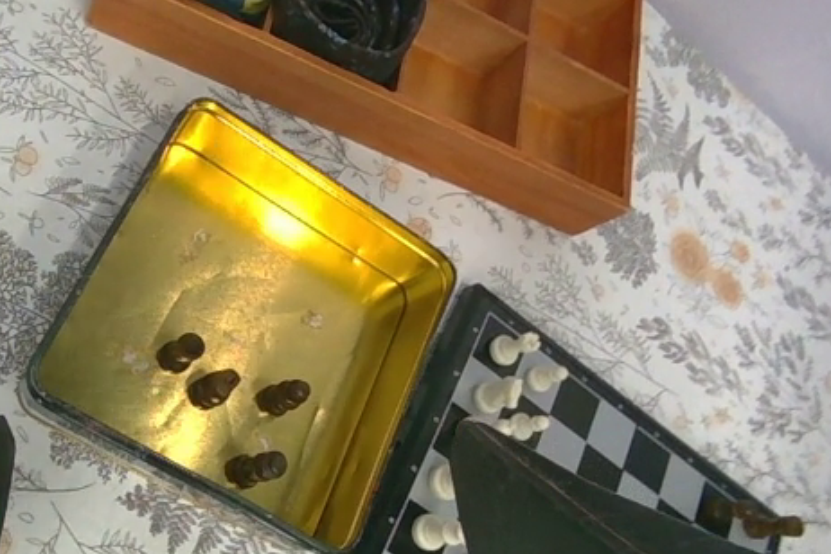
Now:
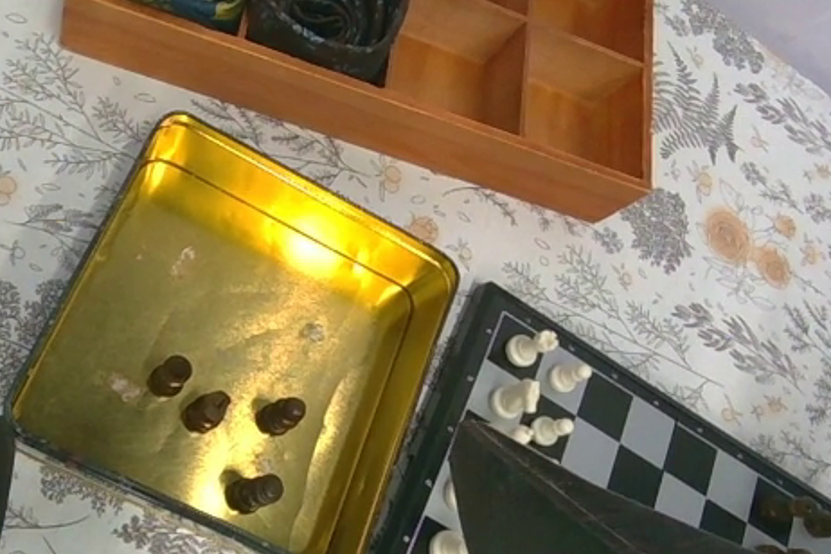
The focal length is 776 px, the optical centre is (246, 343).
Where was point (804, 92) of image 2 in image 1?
[764, 129]
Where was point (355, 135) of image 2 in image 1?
[361, 134]
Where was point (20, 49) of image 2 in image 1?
[47, 22]
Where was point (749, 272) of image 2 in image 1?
[706, 292]
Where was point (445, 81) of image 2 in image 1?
[445, 90]
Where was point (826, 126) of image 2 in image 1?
[780, 162]
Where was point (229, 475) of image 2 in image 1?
[229, 451]
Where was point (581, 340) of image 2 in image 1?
[557, 344]
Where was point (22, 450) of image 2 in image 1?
[34, 416]
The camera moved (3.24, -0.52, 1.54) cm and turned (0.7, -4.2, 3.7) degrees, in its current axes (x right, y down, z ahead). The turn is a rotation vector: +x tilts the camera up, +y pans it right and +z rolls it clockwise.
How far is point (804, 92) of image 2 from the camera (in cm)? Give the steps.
In image 1: (764, 129)
Lens distortion: too large to triangulate
Estimated depth ≈ 58.7 cm
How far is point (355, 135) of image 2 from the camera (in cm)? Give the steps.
In image 1: (361, 134)
Lens distortion: small
Corrected for the turn = (361, 134) rotated by (-0.7, 4.2, -3.7) degrees = (406, 133)
Shift in x = 406 − 355 = 51 px
Pixels from centre = 406 − 246 = 160 px
Depth = (focal length × move right − pixels from centre × move ahead) / shift = (776 × 3.24 − 160 × 1.54) / 51 = (2514.24 − 246.4) / 51 = 2267.84 / 51 = 44.5 cm
